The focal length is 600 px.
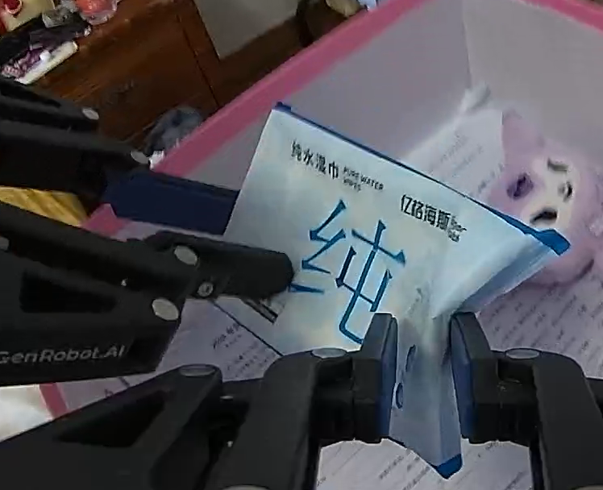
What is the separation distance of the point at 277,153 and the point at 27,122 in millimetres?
88

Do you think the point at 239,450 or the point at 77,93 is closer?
the point at 239,450

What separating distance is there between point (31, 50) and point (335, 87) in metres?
0.87

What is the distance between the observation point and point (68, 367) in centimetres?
12.3

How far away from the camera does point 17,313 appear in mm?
113

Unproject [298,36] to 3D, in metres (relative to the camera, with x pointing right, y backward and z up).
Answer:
(-0.019, -1.526, 0.545)

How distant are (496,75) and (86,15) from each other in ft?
2.82

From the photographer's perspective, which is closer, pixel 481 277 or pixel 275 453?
pixel 275 453

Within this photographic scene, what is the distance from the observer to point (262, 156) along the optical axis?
212 millimetres

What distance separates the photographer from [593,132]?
0.913ft

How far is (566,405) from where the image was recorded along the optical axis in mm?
80

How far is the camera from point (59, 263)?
14.1 centimetres

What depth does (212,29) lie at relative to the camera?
1.42 meters

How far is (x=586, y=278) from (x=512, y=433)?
0.19m

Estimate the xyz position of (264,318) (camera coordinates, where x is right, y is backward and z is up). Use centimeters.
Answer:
(-1.3, -20.6, -2.5)

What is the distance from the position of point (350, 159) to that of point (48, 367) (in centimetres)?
11.5

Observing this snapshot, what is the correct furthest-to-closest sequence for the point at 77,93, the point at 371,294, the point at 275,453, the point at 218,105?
the point at 218,105 > the point at 77,93 > the point at 371,294 > the point at 275,453

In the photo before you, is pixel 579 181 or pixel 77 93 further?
pixel 77 93

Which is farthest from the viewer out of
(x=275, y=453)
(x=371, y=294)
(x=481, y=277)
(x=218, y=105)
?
(x=218, y=105)

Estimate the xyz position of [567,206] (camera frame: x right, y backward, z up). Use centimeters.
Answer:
(12.1, -25.6, 1.7)

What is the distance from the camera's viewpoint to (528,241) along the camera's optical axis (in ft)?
0.50

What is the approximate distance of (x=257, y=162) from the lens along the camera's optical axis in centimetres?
21.2

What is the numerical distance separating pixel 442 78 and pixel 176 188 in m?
0.19
